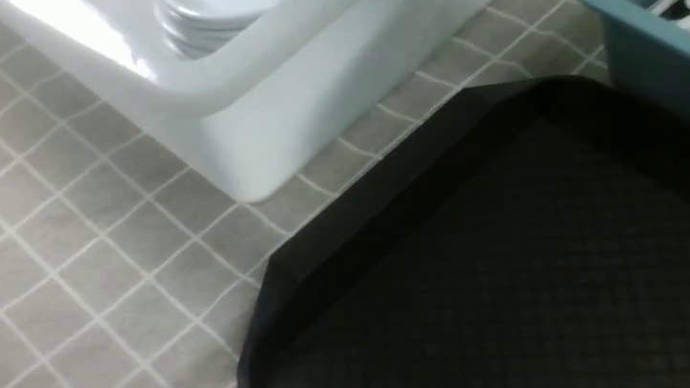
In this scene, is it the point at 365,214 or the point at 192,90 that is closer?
the point at 192,90

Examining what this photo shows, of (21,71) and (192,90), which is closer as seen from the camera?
(192,90)

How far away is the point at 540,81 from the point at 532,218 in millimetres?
96

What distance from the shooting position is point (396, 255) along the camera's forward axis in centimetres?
50.5

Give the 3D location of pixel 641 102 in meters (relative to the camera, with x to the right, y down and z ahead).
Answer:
(0.182, -0.056, 0.542)

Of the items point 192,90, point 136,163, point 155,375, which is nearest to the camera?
point 192,90

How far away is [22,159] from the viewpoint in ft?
1.915

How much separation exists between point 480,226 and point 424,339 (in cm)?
8.1

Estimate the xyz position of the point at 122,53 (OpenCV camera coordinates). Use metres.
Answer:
(-0.111, -0.070, 0.431)

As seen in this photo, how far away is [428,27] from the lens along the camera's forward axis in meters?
0.568

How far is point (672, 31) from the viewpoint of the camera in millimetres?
470

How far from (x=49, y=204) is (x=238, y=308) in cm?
15.5

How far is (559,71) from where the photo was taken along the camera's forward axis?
0.580m

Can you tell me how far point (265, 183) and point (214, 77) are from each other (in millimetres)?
128

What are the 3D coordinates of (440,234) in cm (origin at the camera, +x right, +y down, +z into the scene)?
(5.6, 2.4, 51.0)

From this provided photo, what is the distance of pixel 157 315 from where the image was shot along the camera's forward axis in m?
0.503

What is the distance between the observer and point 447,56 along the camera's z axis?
599mm

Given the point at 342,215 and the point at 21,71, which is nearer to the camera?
the point at 342,215

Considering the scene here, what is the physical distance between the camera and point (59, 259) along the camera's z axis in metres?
0.533

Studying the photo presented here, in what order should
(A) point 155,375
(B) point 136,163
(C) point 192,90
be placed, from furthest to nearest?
1. (B) point 136,163
2. (A) point 155,375
3. (C) point 192,90

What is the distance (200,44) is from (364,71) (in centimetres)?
10.2

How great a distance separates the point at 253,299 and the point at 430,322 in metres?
0.104

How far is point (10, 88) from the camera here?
0.624 metres
